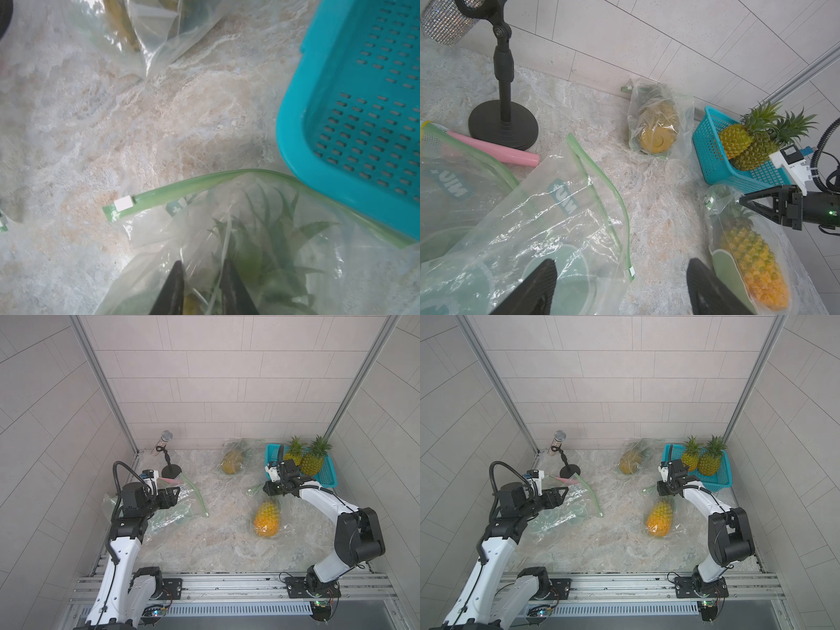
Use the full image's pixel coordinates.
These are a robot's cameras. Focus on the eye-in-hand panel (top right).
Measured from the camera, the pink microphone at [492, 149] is 29 centimetres away.
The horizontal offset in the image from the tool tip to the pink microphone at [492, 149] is 21 centimetres to the left.
